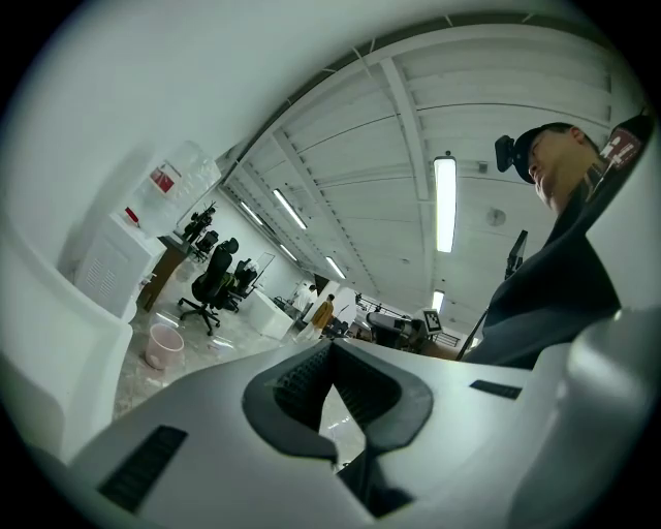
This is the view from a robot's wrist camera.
If I'm looking through this camera, how far away is the spot at pixel (x=452, y=259) in m? Just the number. 2.23
If I'm looking through this camera, how far away is the spot at pixel (x=339, y=208) in m? Just the number. 2.98
If I'm looking through this camera, how far away is the spot at pixel (x=279, y=168) in m? Just the number. 2.91
If I'm looking through this camera, how far away is the spot at pixel (x=192, y=323) in m? Just the number. 1.54
If I'm looking through this camera, how far away is the spot at pixel (x=208, y=146) in m? Just the number. 1.09
If I'm looking through this camera, how far away is the spot at pixel (x=384, y=219) in m? Just the number. 2.52
